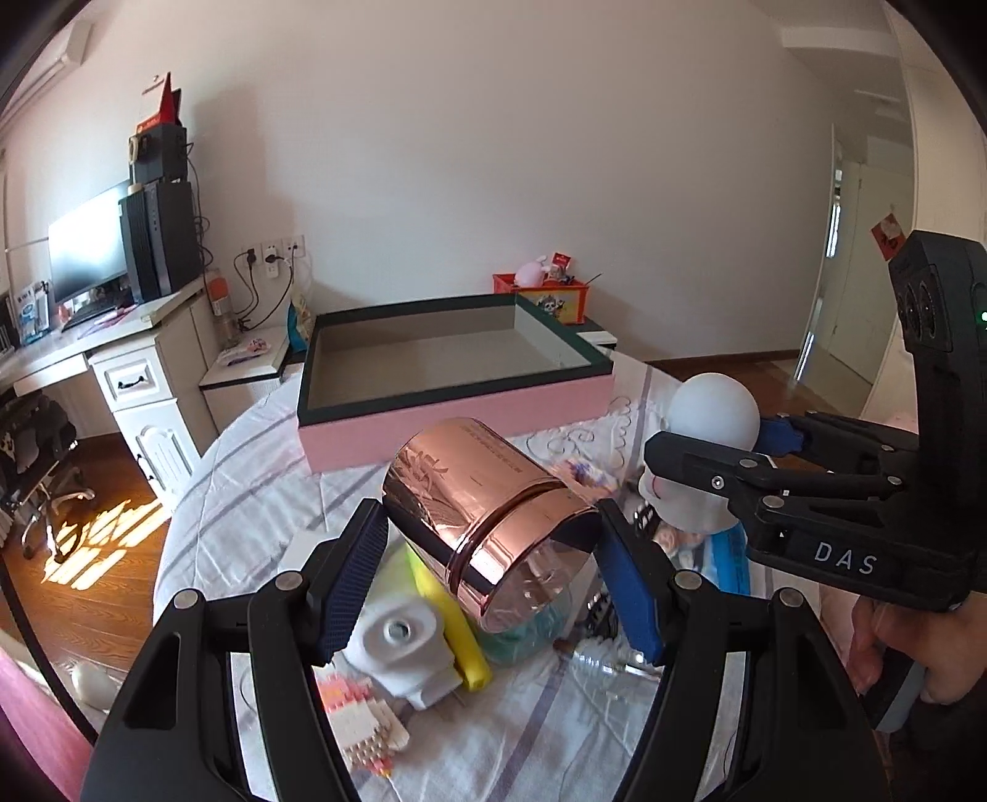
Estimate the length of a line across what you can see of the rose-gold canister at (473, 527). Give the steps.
True span: about 4.0 cm
Edges: (430, 569), (538, 465)
Span in pixels = sqrt((538 - 430)^2 + (569 - 465)^2) = 150 px
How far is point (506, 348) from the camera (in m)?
0.492
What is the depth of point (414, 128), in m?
1.101
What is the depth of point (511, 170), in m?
1.281
